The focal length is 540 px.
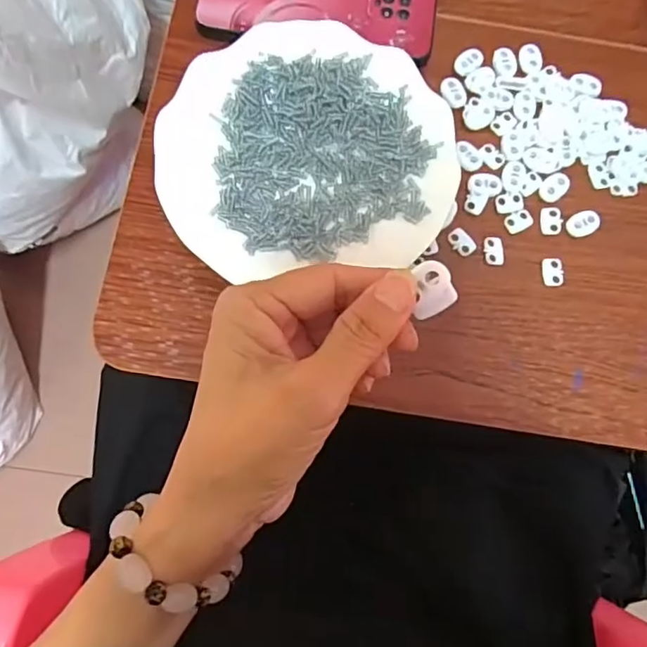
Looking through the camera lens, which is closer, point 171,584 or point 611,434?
point 171,584

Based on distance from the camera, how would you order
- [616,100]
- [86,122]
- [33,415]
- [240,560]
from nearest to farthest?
[240,560] → [616,100] → [86,122] → [33,415]

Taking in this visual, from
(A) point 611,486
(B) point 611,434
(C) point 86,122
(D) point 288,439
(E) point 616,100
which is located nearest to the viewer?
(D) point 288,439

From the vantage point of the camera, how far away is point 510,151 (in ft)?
1.21

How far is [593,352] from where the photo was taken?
1.138 ft

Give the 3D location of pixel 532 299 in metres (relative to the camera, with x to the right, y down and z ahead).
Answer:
(0.135, -0.016, 0.352)

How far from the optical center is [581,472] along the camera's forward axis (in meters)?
0.42

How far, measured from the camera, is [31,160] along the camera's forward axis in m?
0.63

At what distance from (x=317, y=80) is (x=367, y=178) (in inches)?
2.92

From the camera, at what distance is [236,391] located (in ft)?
0.64

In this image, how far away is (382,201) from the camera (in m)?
0.35

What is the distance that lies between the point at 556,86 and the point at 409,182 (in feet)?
0.44

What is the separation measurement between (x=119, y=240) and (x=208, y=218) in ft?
0.20

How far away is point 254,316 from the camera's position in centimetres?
20.7

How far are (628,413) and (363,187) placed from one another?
220 millimetres

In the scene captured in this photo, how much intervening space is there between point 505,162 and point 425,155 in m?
0.06

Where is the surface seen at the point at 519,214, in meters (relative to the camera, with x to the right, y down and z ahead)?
(0.130, -0.072, 0.361)

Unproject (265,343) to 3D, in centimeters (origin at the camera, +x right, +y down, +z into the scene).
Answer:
(-2.2, 0.8, 20.7)

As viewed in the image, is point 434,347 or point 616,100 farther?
point 616,100

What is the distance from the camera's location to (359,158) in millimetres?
358

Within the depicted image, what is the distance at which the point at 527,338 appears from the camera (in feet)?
1.14

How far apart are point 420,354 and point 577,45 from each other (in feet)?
0.85

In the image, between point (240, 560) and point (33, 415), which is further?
point (33, 415)
